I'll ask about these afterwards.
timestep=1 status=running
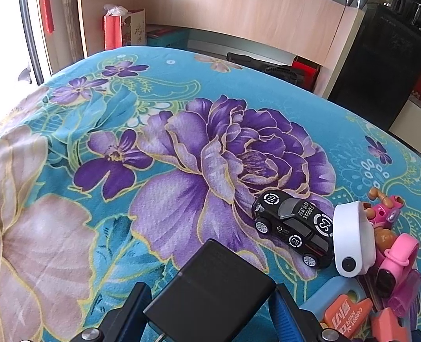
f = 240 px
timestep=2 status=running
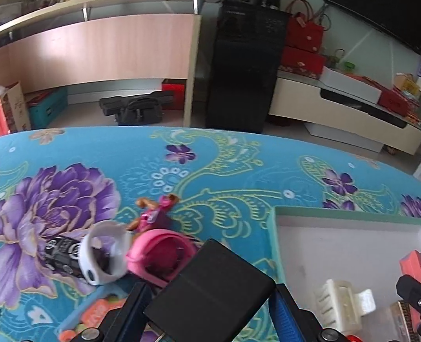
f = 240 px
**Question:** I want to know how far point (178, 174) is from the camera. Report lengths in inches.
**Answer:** 12.1

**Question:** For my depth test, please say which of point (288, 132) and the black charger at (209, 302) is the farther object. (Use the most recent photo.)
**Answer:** point (288, 132)

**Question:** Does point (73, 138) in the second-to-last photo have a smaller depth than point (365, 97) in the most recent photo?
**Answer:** yes

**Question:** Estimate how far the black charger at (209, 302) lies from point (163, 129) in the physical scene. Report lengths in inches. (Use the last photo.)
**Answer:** 13.2

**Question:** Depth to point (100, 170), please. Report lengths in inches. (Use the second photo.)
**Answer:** 12.0

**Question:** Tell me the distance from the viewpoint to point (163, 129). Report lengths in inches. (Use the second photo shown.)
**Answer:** 15.4

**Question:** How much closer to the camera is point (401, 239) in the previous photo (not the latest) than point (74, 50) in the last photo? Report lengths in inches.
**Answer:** 39.6

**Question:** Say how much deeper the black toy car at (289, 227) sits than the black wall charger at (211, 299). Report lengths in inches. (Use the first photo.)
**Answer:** 2.5

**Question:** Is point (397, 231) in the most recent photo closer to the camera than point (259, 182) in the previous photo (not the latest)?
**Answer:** no

